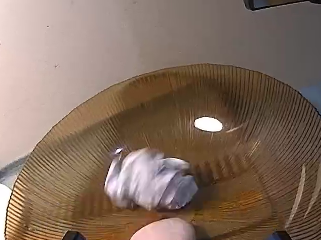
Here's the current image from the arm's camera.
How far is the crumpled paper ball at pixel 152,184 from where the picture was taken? Approximately 25.9 cm
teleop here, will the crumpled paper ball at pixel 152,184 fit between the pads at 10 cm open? Yes
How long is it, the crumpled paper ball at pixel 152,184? Approximately 7.8 cm
